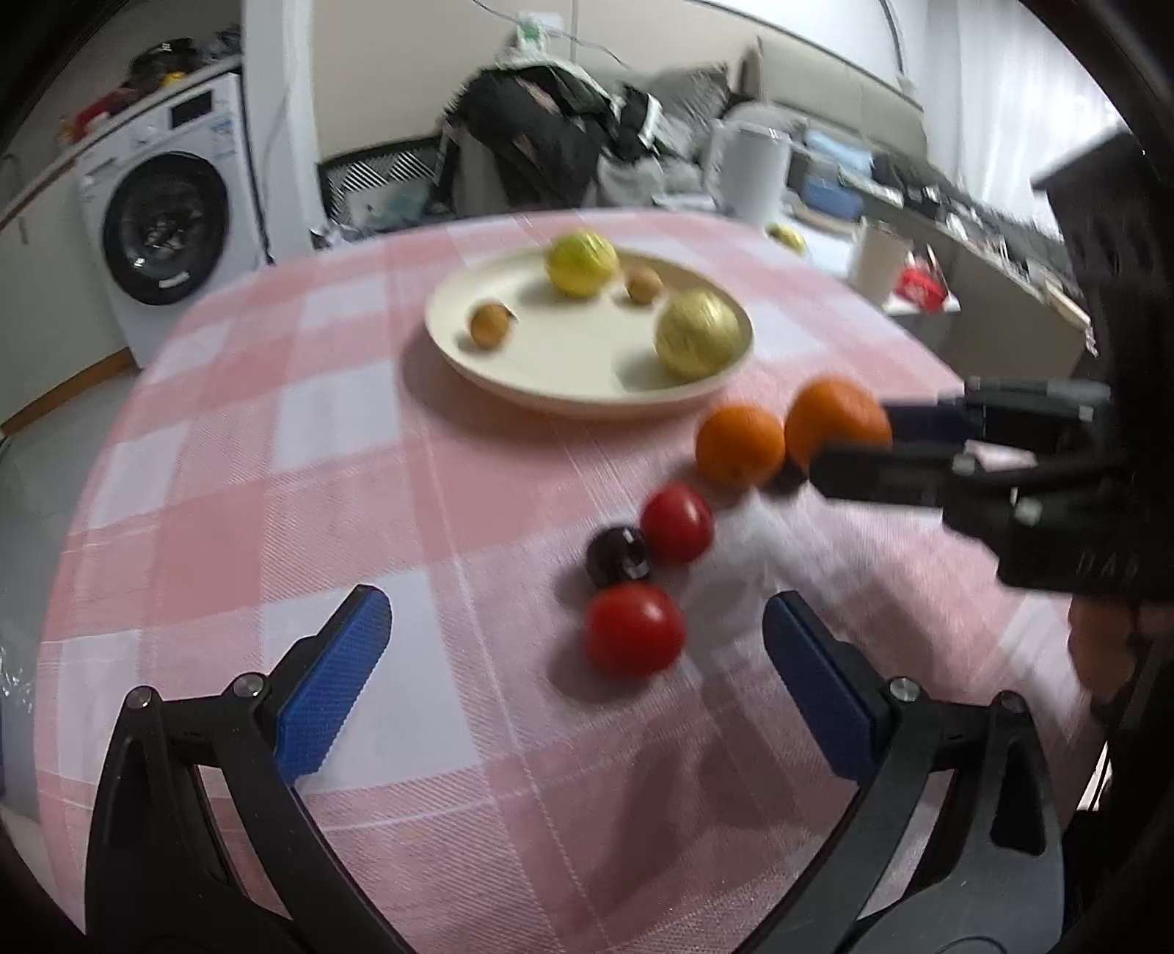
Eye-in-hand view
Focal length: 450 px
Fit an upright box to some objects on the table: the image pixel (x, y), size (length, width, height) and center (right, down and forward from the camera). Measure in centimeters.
- red cherry tomato: [636, 630], [2.9, 2.5, 2.9], [1.4, 5.2, 13.6] cm
- red cherry tomato: [676, 522], [2.6, 2.3, 2.5], [3.2, 2.2, 16.7] cm

